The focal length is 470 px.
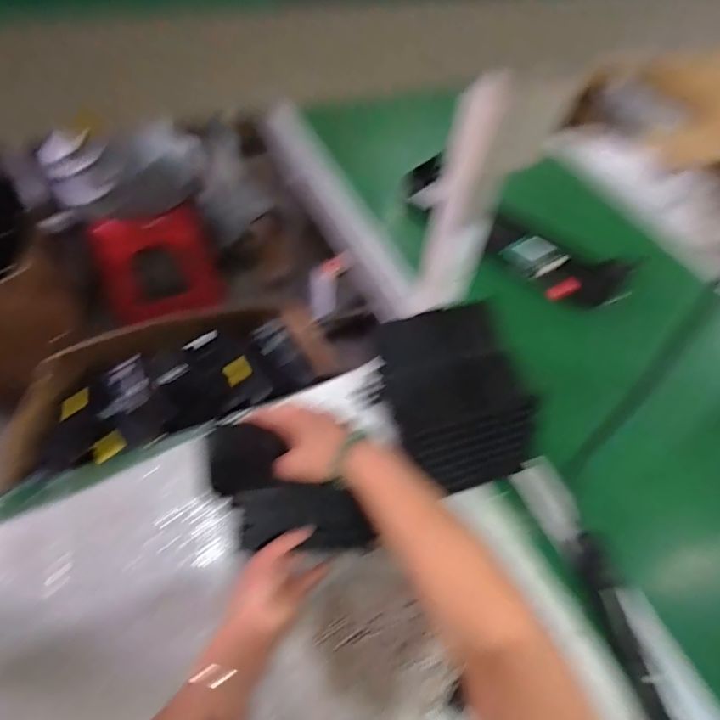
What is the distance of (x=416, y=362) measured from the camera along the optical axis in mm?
614

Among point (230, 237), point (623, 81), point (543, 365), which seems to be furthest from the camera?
point (623, 81)

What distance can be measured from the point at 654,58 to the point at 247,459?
8.822ft

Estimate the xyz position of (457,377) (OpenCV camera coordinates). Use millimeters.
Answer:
(126, 22, 610)

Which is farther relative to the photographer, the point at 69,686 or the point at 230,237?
the point at 230,237

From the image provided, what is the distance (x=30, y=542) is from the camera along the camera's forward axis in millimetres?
554

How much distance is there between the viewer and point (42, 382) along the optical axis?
3.357ft

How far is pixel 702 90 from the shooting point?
2.159 meters

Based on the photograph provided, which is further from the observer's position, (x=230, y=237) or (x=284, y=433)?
(x=230, y=237)

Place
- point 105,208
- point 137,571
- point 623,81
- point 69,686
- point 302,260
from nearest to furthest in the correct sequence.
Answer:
1. point 69,686
2. point 137,571
3. point 105,208
4. point 302,260
5. point 623,81

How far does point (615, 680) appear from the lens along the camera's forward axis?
1.647 ft

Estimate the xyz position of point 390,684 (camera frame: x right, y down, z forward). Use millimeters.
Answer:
(31, 337, 490)

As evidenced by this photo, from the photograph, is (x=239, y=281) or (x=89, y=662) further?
(x=239, y=281)

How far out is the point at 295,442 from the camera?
0.475 metres

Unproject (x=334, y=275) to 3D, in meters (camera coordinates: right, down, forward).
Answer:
(-0.092, -0.300, 1.676)

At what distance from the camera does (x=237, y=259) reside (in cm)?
191.3

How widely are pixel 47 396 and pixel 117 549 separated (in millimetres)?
637

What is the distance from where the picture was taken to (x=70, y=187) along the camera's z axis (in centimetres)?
126.3

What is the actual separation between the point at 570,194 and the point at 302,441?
0.788 meters

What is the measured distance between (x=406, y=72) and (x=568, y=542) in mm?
608

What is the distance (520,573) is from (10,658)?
55.7 cm

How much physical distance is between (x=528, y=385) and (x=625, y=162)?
1559 millimetres

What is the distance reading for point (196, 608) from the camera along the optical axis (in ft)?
1.759
